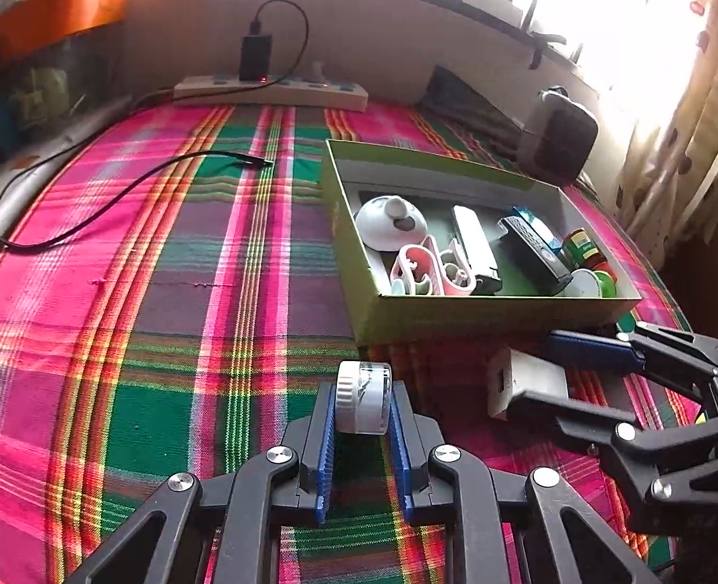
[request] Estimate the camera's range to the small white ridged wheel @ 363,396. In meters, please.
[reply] Seen from the camera, the small white ridged wheel @ 363,396 lies at a depth of 0.105 meters.
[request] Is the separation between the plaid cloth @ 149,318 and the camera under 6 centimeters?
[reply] No
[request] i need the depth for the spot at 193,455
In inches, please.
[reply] The spot at 193,455 sits 3.9 inches from the camera.
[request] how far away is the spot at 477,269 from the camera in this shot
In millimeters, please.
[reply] The range from the camera to the spot at 477,269 is 191 millimeters.
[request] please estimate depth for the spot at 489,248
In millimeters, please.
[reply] The camera sees the spot at 489,248 at a depth of 209 millimeters.
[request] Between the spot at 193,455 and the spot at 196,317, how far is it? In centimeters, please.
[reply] The distance of the spot at 196,317 from the spot at 193,455 is about 6.5 centimeters.
